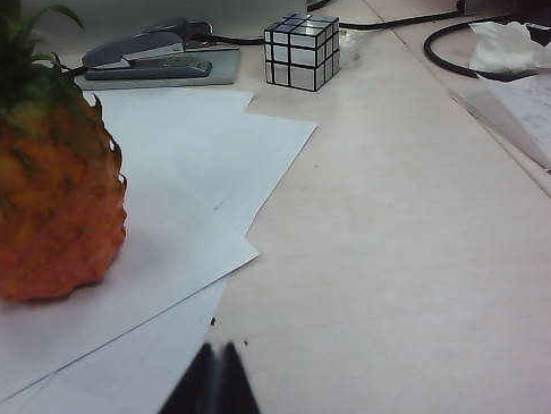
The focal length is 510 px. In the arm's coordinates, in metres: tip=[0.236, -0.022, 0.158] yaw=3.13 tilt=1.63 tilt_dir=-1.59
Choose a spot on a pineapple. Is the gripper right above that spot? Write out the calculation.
Pineapple: at (10, 187)
Where the gripper would land: below the image
Gap right in the image ≈ -0.119 m
Gap up in the image ≈ 0.140 m
Image right, in the arm's axes = (cos(yaw), sin(yaw)) = (cos(3.13), sin(3.13)) = (-1.000, 0.012)
Image up, in the arm's axes = (-sin(yaw), cos(yaw)) = (-0.012, -1.000)
Move = gap right × image right + gap up × image up = -0.119 × (-1.000, 0.012) + 0.140 × (-0.012, -1.000) = (0.117, -0.141) m
Goal = tip + move = (0.236, -0.022) + (0.117, -0.141) = (0.353, -0.163) m
Length of the move = √(0.117² + (-0.141)²) = 0.183 m
Lined up (within 0.02 m)? 0.183 ≥ 0.02, so no
